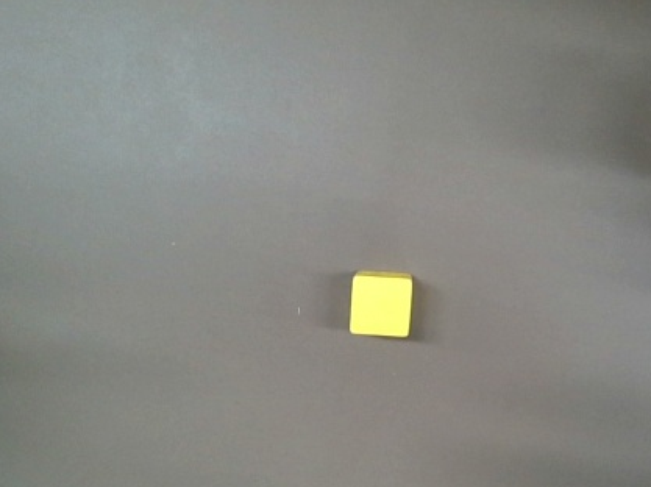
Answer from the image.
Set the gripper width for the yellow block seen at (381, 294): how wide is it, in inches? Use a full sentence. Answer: The breadth of the yellow block seen at (381, 294) is about 2.0 inches.
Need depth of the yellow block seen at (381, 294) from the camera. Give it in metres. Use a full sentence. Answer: The yellow block seen at (381, 294) sits 0.501 metres from the camera.
